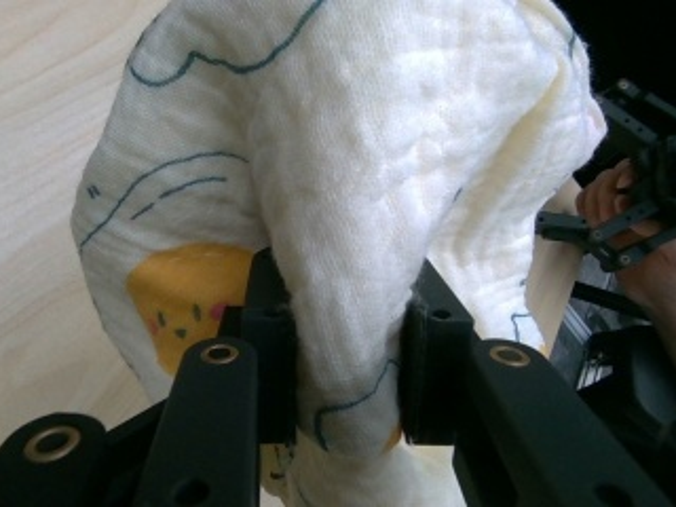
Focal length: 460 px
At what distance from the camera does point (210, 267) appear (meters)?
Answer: 0.093m, roughly.
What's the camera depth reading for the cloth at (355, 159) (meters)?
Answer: Roughly 0.073m.
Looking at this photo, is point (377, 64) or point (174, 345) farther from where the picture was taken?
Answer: Point (174, 345) is farther.
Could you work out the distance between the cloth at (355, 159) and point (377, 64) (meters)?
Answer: Close to 0.015m.
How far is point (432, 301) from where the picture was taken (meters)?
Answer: 0.080m, roughly.
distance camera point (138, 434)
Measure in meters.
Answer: Maybe 0.063m.
